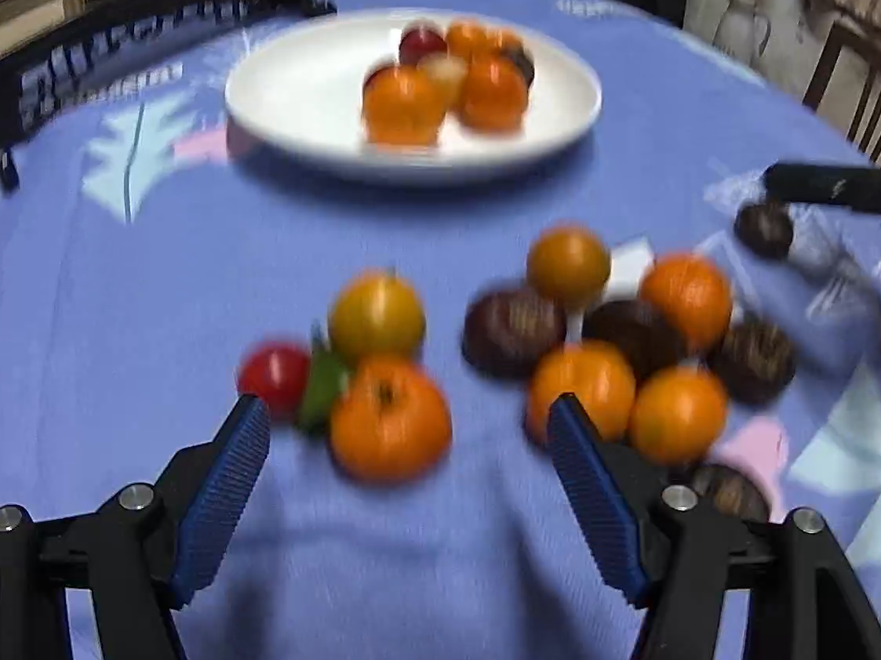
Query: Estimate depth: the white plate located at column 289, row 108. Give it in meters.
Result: 0.314 meters.
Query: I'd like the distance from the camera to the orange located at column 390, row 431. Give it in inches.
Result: Depth: 5.5 inches.
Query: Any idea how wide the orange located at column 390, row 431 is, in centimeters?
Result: Around 3.9 centimeters across.
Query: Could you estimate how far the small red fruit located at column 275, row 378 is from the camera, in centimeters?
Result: I'd estimate 15.7 centimeters.
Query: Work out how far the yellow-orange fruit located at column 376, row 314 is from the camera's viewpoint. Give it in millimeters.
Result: Roughly 168 millimeters.
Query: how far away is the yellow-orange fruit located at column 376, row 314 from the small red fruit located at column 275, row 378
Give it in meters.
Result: Straight line: 0.041 meters.
